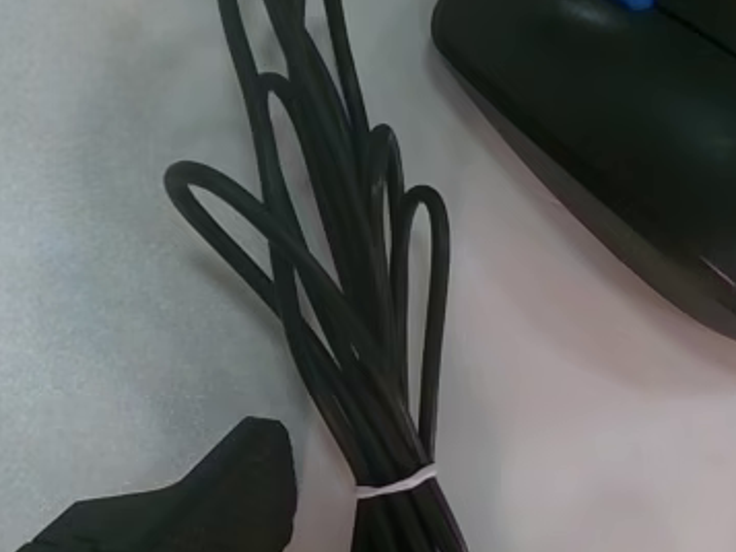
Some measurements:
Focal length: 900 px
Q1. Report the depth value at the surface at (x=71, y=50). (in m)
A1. About 0.186 m.

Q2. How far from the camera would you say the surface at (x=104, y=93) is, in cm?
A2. About 18.5 cm.

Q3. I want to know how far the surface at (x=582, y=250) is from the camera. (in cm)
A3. About 19.8 cm.

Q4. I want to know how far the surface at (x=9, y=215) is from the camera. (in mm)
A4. About 178 mm.

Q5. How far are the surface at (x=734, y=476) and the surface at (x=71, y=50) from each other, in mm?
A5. About 163 mm.

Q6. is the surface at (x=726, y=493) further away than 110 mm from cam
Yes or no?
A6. Yes.

